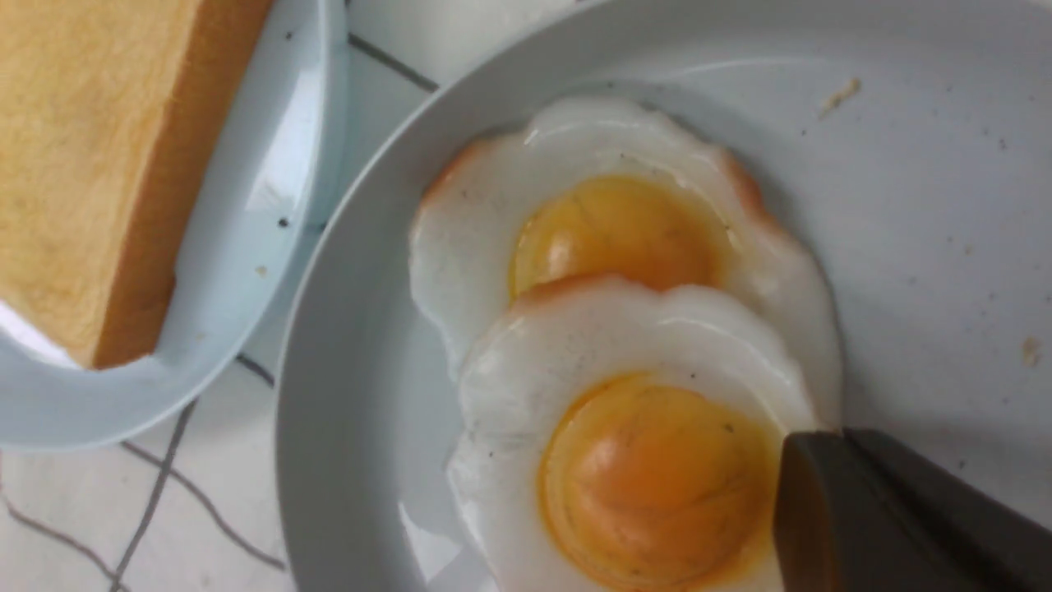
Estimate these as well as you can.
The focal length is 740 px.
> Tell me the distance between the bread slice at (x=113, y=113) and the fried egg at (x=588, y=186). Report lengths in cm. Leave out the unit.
10.3
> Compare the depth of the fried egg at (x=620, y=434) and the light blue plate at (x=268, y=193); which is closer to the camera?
fried egg
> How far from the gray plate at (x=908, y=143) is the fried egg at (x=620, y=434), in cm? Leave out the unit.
6.9
